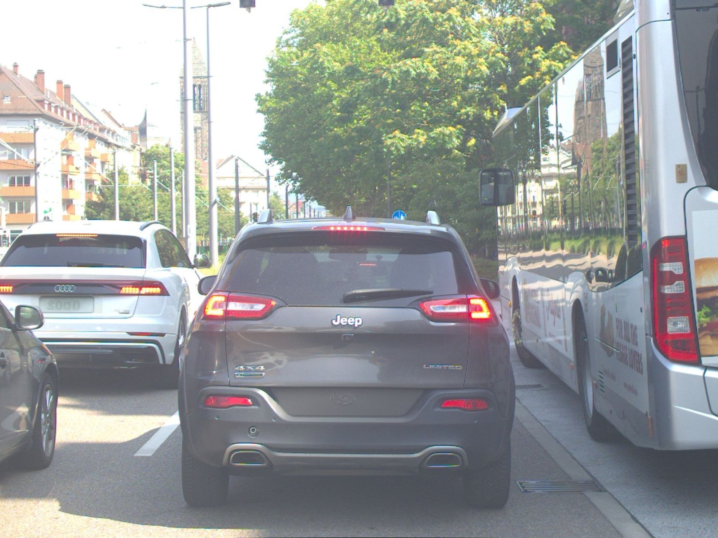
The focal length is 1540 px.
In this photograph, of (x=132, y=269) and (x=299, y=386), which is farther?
(x=132, y=269)

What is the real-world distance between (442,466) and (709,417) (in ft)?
4.67

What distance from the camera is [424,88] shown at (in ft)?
221

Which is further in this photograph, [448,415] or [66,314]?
[66,314]

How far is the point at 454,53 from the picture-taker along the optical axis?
209 ft

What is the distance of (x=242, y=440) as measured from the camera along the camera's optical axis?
783 centimetres

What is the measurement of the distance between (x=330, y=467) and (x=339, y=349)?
0.62 m

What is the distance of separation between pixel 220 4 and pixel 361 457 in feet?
131

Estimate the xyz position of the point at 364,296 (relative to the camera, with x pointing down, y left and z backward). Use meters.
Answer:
(0.14, -0.03, -7.93)

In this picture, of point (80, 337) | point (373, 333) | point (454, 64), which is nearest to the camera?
point (373, 333)

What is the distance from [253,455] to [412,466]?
814mm

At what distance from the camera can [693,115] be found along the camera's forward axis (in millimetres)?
7964

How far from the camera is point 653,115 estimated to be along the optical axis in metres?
8.41

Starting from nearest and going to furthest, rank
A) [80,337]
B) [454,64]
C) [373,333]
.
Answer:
1. [373,333]
2. [80,337]
3. [454,64]

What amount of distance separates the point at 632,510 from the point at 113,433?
472 cm

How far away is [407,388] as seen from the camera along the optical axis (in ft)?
25.7

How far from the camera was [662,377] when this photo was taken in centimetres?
821

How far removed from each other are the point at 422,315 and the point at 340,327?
43cm

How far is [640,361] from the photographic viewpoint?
828 centimetres

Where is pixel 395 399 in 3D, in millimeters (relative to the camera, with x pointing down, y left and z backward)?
(665, -186, -7909)

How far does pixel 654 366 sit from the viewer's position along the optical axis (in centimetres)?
842

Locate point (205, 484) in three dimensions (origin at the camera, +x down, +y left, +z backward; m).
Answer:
(1.16, 0.83, -8.33)
